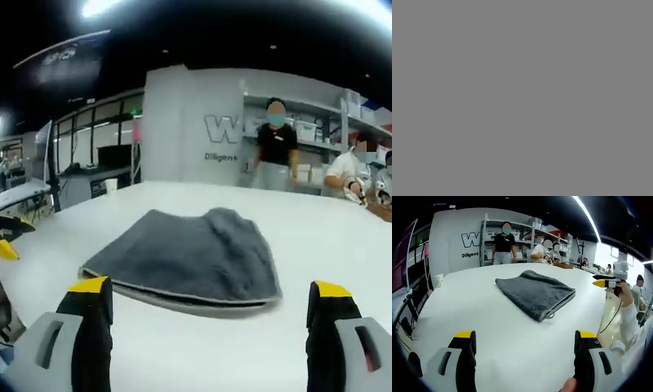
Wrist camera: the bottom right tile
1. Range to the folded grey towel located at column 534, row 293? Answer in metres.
0.379 m
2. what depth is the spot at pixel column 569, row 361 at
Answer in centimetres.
12.5 cm
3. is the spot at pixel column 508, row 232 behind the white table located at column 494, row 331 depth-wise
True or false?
true
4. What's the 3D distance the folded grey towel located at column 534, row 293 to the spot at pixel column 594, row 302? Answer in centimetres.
34.8 cm
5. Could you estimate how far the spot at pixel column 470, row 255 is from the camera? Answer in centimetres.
201.0 cm
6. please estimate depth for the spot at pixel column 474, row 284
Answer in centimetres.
46.6 cm
